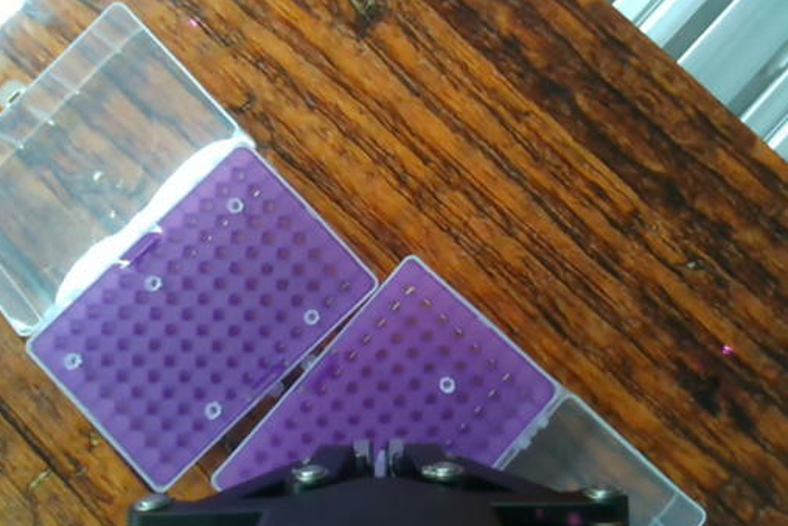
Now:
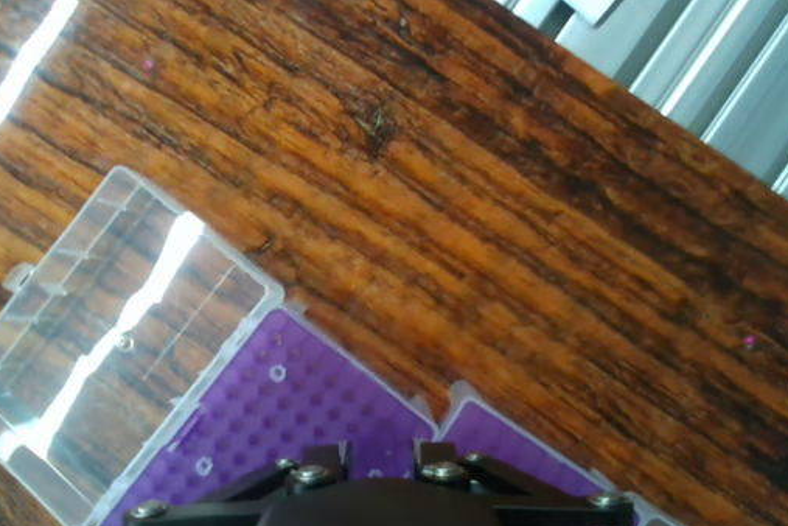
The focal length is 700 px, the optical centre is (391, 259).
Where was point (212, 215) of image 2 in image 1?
[199, 70]
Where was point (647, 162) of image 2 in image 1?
[619, 74]
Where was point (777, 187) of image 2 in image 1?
[743, 116]
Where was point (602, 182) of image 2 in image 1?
[574, 88]
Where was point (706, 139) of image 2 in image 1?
[679, 60]
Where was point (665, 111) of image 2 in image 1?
[645, 28]
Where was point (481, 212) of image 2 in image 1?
[455, 102]
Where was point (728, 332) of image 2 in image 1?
[673, 248]
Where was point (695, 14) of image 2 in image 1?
out of view
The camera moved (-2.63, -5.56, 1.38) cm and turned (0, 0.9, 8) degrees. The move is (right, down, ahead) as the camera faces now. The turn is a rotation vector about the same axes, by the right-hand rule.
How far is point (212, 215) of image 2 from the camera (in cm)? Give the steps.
Match in image 1: (199, 70)
Lens distortion: small
Corrected for the turn = (199, 70) rotated by (0, -0.9, -8) degrees = (163, 99)
Parallax in y = 99 - 215 = -116 px
Pixels from centre = 99 - 259 = -160 px
Depth = (focal length * move down - pixels from centre * move ahead) / parallax = (700 * (-5.56) - (-160) * 1.38) / (-116) = (-3892 - (-220.8)) / (-116) = -3671.2 / (-116) = 31.6 cm
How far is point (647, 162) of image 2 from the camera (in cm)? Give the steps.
Match in image 1: (619, 74)
Lens distortion: small
Corrected for the turn = (619, 74) rotated by (0, -0.9, -8) degrees = (579, 46)
Parallax in y = 46 - 162 = -116 px
Pixels from centre = 46 - 259 = -213 px
Depth = (focal length * move down - pixels from centre * move ahead) / parallax = (700 * (-5.56) - (-213) * 1.38) / (-116) = (-3892 - (-293.94)) / (-116) = -3598.06 / (-116) = 31.0 cm
